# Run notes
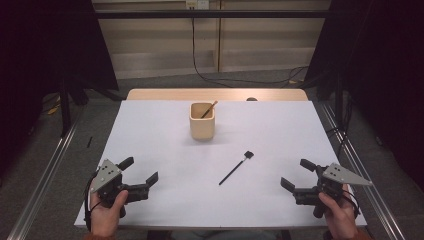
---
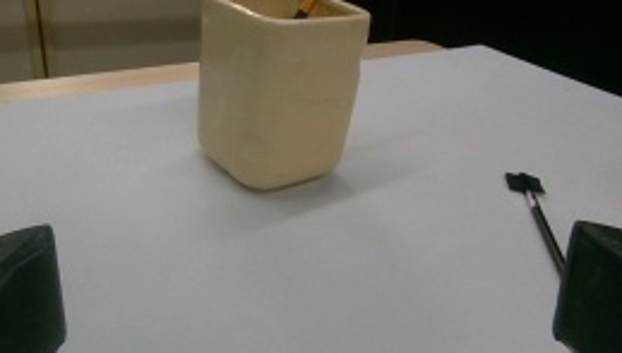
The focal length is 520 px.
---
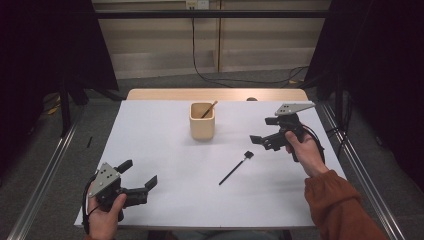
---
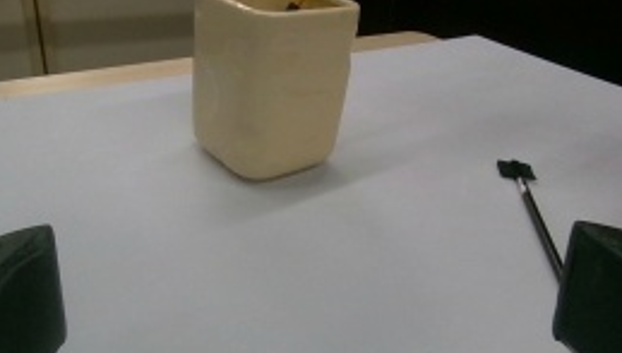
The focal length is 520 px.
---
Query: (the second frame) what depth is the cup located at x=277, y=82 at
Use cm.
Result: Looks like 29.2 cm.
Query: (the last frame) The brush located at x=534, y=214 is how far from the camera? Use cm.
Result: Around 35.1 cm.
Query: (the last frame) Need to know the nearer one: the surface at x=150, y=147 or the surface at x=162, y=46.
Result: I'd say the surface at x=150, y=147.
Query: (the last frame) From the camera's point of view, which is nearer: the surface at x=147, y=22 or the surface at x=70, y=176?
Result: The surface at x=70, y=176 is nearer the lens.
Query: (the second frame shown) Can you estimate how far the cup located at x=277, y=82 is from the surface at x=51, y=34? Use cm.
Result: Looks like 133.1 cm.
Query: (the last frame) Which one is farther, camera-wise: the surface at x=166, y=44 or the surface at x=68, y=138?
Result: I think the surface at x=166, y=44.
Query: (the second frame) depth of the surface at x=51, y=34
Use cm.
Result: About 137.9 cm from the camera.
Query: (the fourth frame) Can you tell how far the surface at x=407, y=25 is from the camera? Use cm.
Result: Approximately 156.8 cm.
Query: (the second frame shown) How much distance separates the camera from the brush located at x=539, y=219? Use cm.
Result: The brush located at x=539, y=219 sits about 35.7 cm away.
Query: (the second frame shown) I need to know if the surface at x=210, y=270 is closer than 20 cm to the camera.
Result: No
